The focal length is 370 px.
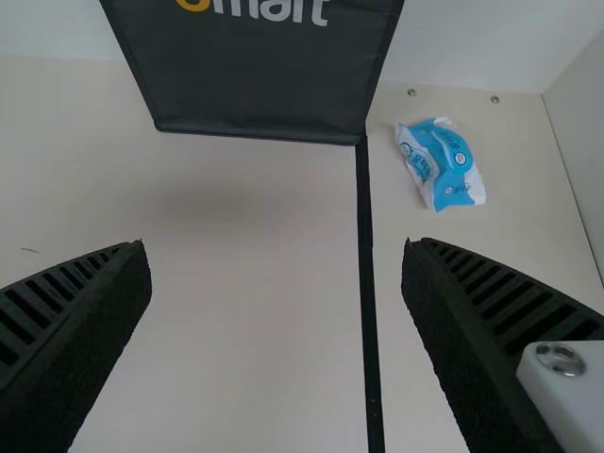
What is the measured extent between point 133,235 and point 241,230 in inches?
5.16

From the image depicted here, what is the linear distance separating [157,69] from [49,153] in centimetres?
20.1

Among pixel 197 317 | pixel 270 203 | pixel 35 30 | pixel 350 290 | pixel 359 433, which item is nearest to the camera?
pixel 359 433

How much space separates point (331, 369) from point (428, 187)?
0.256 m

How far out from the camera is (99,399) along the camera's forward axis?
0.375 metres

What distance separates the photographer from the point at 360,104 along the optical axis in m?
0.471

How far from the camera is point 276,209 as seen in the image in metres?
0.483

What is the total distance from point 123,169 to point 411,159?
389mm

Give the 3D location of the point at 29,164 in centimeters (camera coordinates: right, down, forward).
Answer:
(-36.1, -8.2, 48.5)

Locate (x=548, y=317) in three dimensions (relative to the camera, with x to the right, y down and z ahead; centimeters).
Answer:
(5.0, 1.8, 7.4)

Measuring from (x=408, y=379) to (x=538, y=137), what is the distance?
1.415 feet

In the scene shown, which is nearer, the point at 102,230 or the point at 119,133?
the point at 102,230

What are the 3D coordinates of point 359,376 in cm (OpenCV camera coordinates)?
(6.2, 16.4, 40.4)

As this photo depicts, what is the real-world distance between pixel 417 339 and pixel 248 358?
0.635 feet

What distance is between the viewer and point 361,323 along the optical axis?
1.409ft

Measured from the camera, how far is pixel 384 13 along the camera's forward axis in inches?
14.04

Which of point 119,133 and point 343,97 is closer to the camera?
point 343,97

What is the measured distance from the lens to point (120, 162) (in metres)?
0.495

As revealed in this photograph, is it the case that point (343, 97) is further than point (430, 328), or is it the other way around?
point (343, 97)

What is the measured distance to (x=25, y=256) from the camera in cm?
43.2

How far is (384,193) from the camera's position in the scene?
0.506 meters

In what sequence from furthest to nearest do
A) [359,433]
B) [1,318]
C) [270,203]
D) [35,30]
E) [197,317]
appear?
1. [35,30]
2. [270,203]
3. [197,317]
4. [359,433]
5. [1,318]

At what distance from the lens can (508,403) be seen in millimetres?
60
